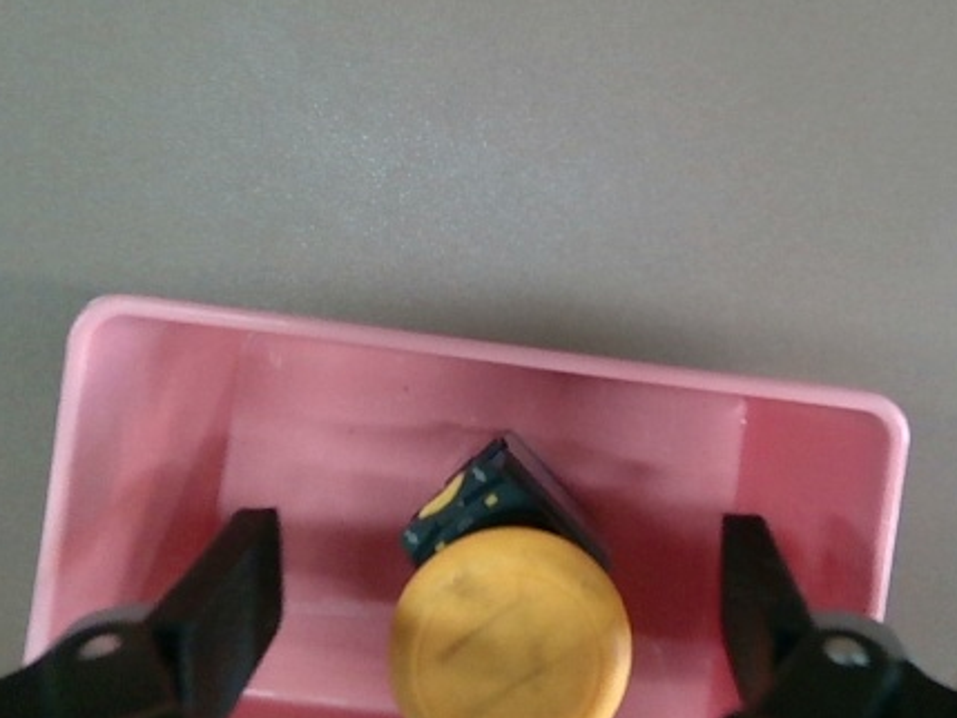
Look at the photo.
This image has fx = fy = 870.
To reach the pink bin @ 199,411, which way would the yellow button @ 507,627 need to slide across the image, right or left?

Left.

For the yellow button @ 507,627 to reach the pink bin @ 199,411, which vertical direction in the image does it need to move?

Up.

